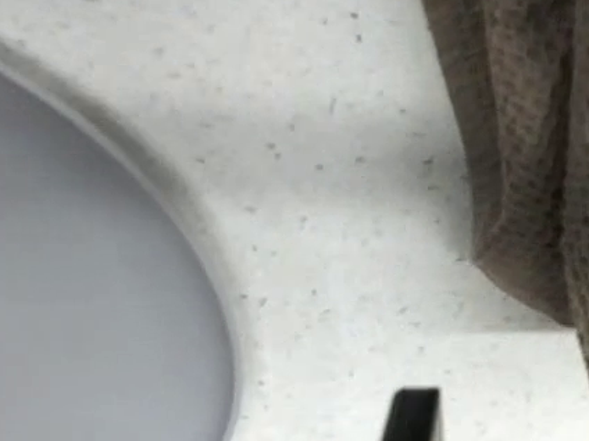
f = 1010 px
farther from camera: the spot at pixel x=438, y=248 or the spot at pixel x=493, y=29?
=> the spot at pixel x=438, y=248
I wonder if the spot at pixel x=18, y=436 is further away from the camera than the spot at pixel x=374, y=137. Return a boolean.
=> true
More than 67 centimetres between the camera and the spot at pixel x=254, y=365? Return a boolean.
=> false
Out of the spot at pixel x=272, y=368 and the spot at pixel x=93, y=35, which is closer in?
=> the spot at pixel x=93, y=35
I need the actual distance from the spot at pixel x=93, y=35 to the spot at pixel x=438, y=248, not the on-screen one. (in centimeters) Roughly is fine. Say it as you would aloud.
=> twelve centimetres
